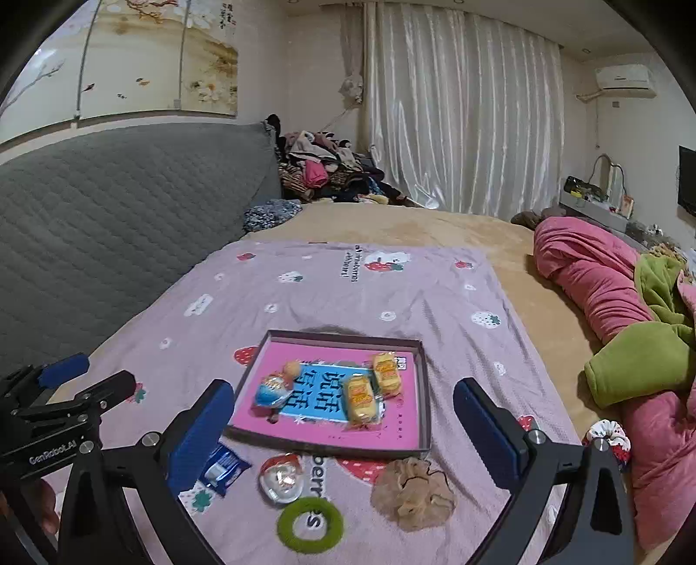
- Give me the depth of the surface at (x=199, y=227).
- About 92.9 cm.
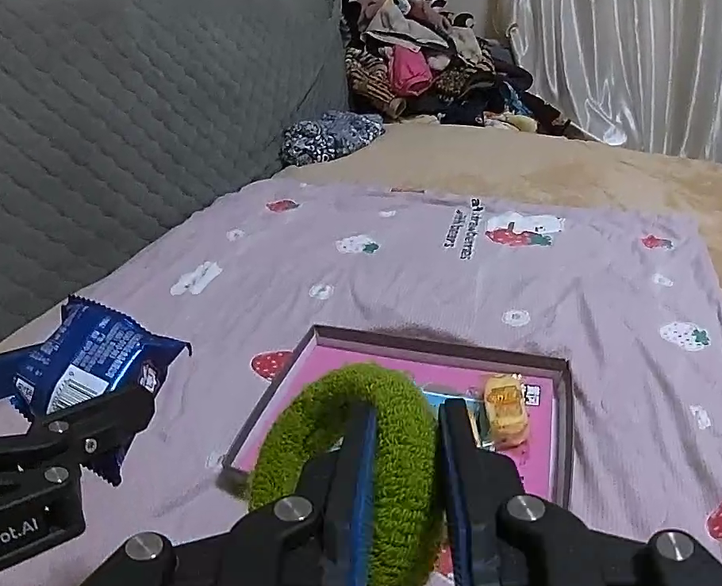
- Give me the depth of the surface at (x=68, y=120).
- About 72.7 cm.
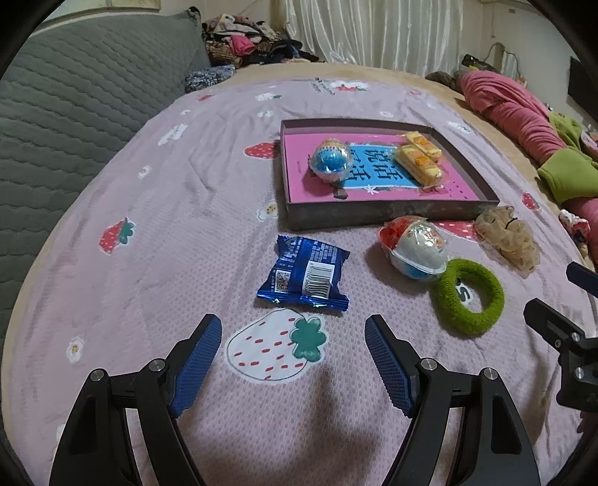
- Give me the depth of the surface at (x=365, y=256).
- About 21.9 cm.
